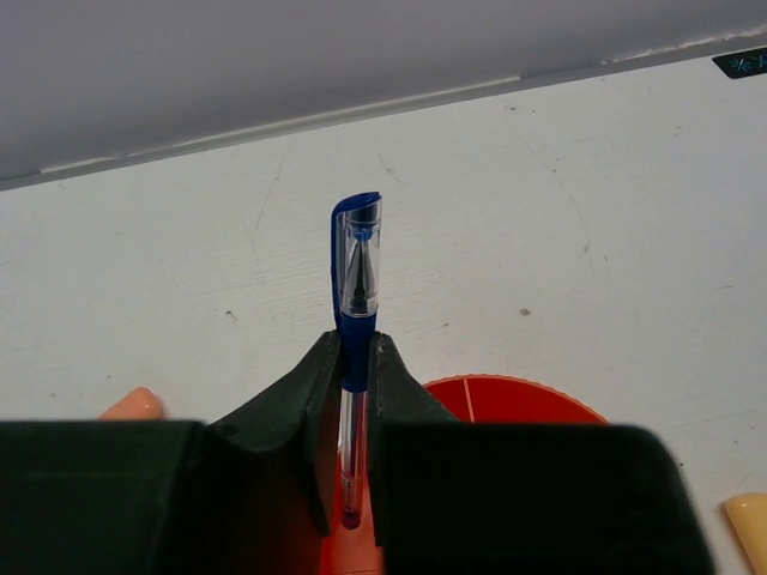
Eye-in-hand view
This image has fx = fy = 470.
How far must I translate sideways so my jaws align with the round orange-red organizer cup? Right: 2.0 inches
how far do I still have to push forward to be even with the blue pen 0.6 inches
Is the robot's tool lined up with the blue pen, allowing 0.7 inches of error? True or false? False
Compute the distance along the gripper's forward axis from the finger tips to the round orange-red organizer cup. 0.5 inches
